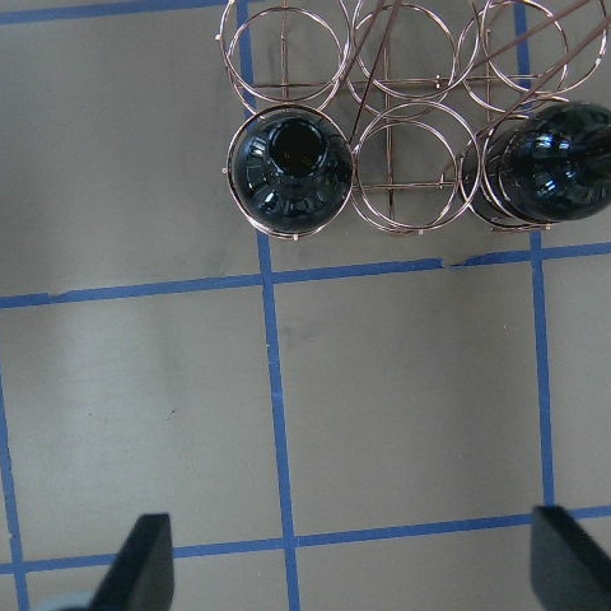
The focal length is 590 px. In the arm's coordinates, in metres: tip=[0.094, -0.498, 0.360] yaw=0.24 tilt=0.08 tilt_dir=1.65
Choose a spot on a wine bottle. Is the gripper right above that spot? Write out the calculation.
Wine bottle: pixel (568, 159)
Going straight down, the gripper lands at: (313, 363)
Gap right in the picture: about 0.141 m
Gap up in the picture: about 0.136 m
Picture right, in the arm's axes = (cos(yaw), sin(yaw)) = (cos(0.24), sin(0.24)) = (0.971, 0.238)
Picture up, in the arm's axes = (-sin(yaw), cos(yaw)) = (-0.238, 0.971)
Move = gap right * picture right + gap up * picture up = 0.141 * (0.971, 0.238) + 0.136 * (-0.238, 0.971) = (0.105, 0.166) m
New position = tip + move = (0.094, -0.498) + (0.105, 0.166) = (0.199, -0.332) m
Length of the move = sqrt(0.105^2 + 0.166^2) = 0.196 m
Lined up (within 0.02 m)? 0.196 >= 0.02, so no
